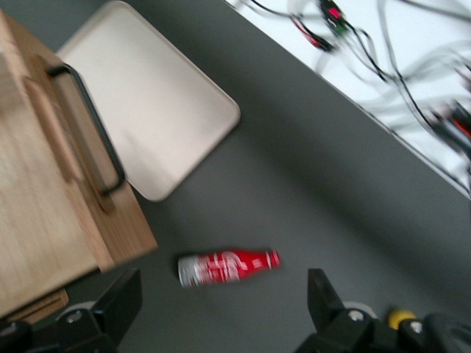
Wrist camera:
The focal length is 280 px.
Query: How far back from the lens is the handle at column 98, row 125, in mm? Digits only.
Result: 306
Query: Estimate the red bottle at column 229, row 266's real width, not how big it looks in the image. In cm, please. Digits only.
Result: 6
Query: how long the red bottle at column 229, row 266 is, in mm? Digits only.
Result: 195
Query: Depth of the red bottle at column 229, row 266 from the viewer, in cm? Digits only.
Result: 53
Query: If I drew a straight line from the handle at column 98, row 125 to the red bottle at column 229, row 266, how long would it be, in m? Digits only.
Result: 0.35
